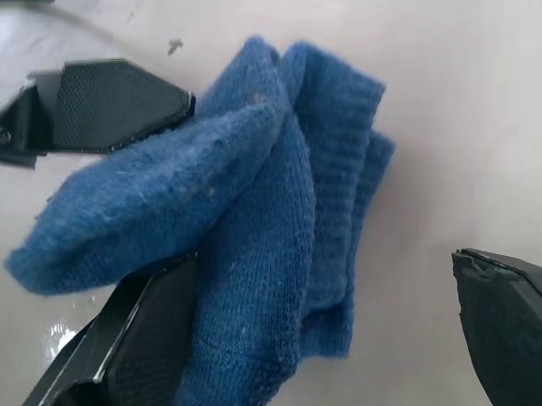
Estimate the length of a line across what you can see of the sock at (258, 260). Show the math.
Actual size ~ 7.6 cm
Opposite edges: (162, 134), (332, 356)
Size in the image = sqrt((332 - 162)**2 + (356 - 134)**2) = 280 px
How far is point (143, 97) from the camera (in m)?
0.12
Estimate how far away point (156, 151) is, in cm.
8.5
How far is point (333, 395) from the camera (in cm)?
10.1
